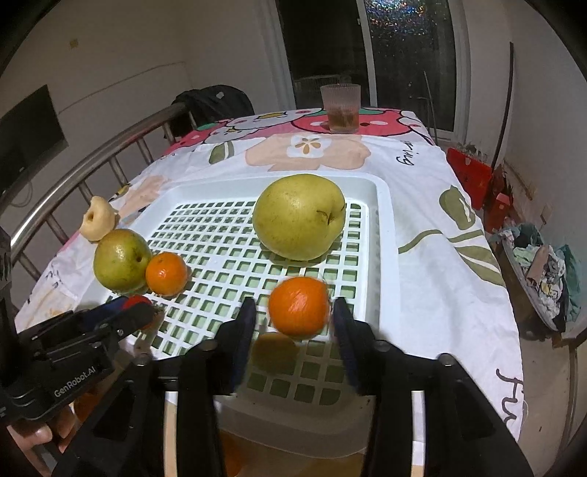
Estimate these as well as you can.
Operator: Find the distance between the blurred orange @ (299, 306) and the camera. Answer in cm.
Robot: 12.1 centimeters
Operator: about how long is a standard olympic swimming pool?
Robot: an olympic swimming pool is 50 meters long.
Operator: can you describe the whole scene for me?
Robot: a black gripper is reaching over a white slotted tray with some round green and orange fruit in and around it. the tray sits on a white cloth with a colorful floral pattern. behind it there's a dark window, and off to the right are a red container and a basket of crumpled cloth.
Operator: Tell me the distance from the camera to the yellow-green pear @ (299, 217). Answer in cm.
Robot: 15.0 centimeters
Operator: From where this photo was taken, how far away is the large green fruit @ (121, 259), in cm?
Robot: 16.2 centimeters
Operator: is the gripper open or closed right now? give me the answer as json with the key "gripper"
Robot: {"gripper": "open"}
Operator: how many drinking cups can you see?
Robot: there is one cup.
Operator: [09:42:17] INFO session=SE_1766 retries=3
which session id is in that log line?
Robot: the session id is SE_1766.
